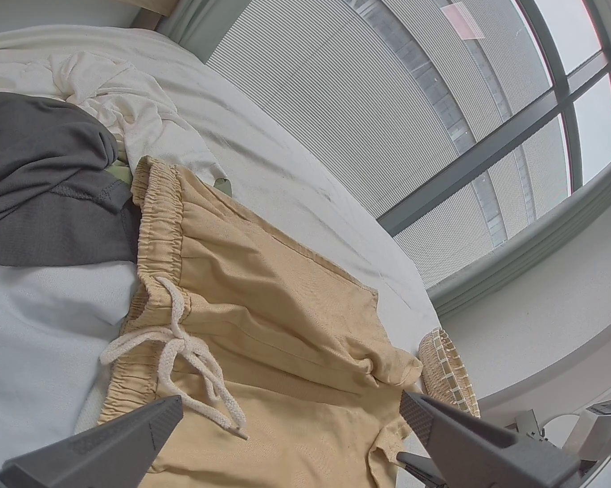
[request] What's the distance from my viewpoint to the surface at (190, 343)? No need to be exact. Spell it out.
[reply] One hundred twenty-six millimetres
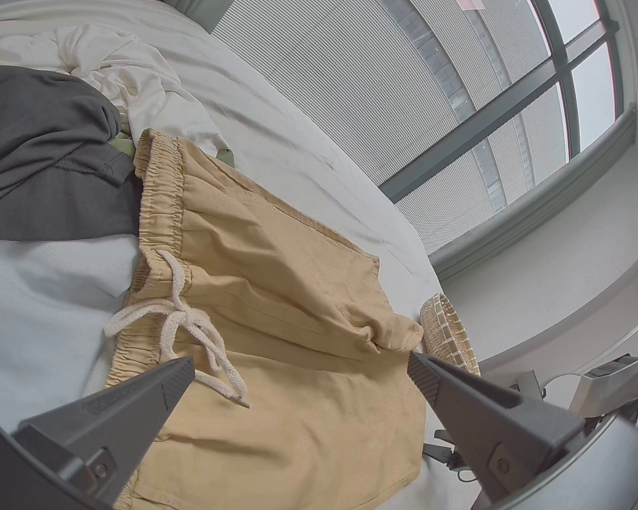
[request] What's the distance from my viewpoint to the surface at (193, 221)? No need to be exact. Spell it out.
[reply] One hundred forty-two millimetres
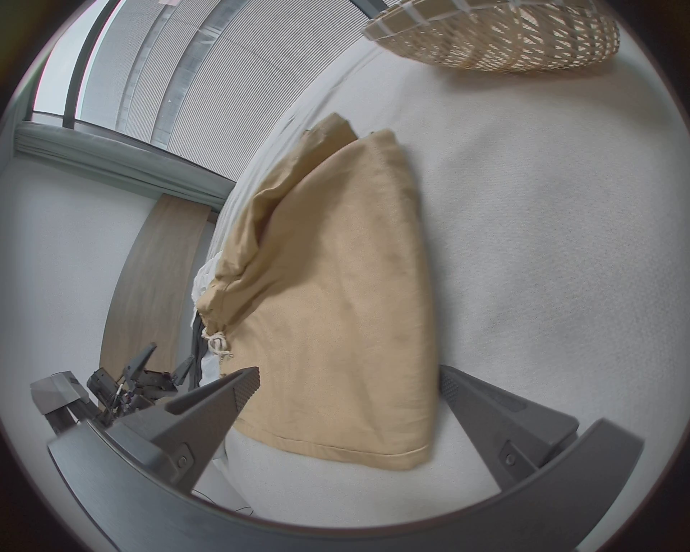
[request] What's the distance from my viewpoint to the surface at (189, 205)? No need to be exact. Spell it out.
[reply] One thousand twenty-four millimetres
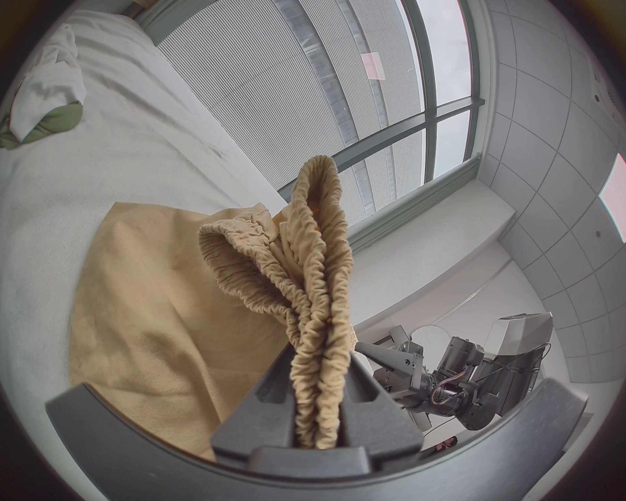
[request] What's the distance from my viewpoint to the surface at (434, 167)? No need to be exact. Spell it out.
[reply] One thousand five hundred seventy millimetres
